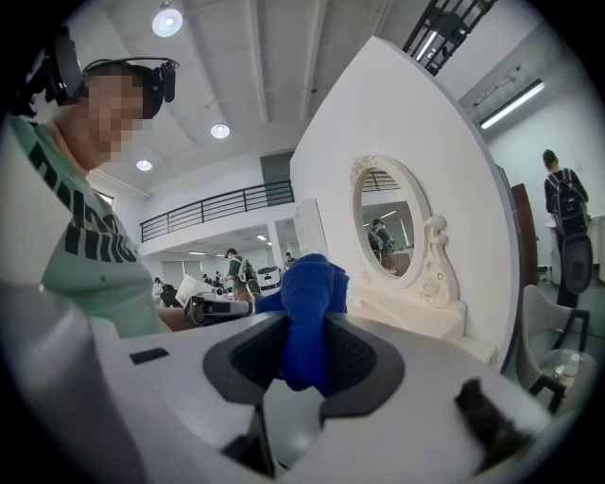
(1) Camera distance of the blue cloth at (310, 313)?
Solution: 9.3cm
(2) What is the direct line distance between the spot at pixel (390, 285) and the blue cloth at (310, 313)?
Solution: 74.2cm
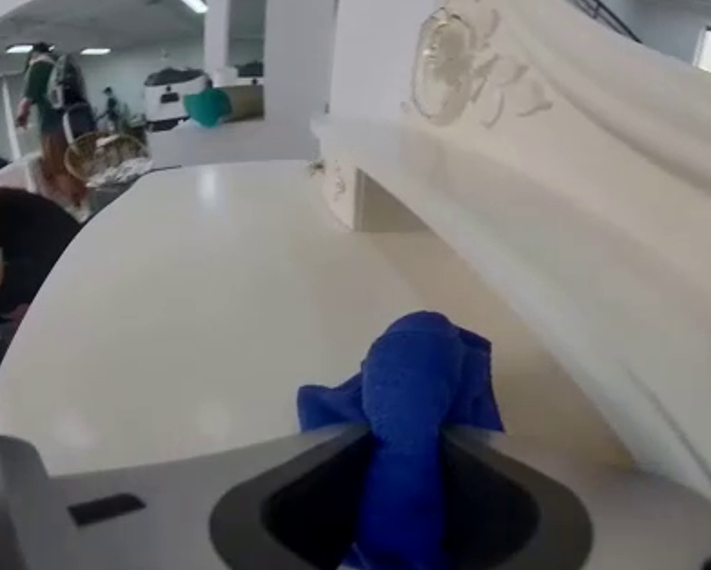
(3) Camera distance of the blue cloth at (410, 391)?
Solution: 9.5cm
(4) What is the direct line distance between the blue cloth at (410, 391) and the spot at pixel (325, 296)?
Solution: 11.5cm
